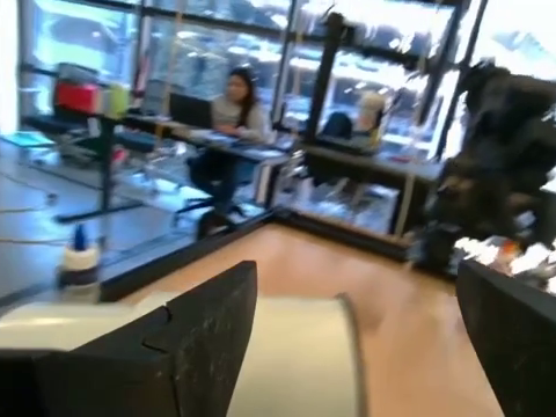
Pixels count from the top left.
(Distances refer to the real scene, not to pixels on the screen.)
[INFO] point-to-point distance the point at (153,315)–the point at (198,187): 2797 millimeters
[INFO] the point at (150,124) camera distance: 2320 millimeters
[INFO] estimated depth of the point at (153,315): 73 millimeters
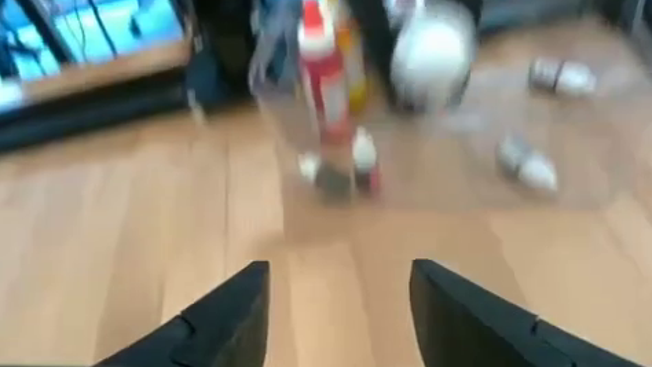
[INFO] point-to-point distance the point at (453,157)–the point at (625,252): 128 millimeters
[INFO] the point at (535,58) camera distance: 425 millimeters
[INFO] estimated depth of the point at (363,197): 345 millimeters
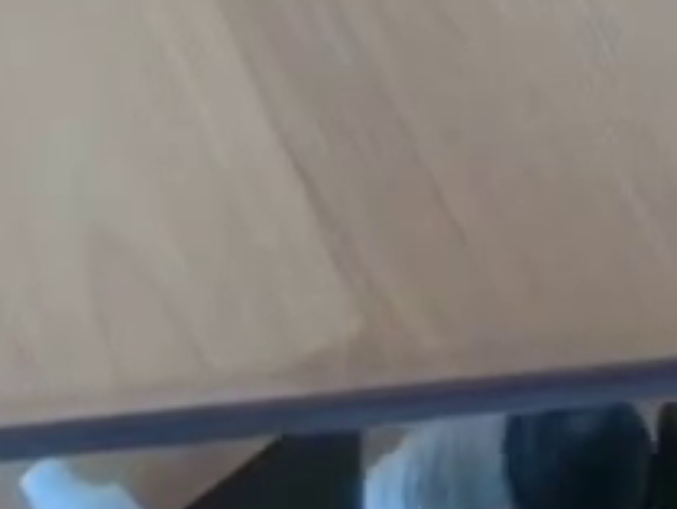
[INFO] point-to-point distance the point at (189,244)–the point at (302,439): 66 millimeters
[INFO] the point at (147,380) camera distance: 155 millimeters
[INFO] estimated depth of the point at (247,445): 153 millimeters
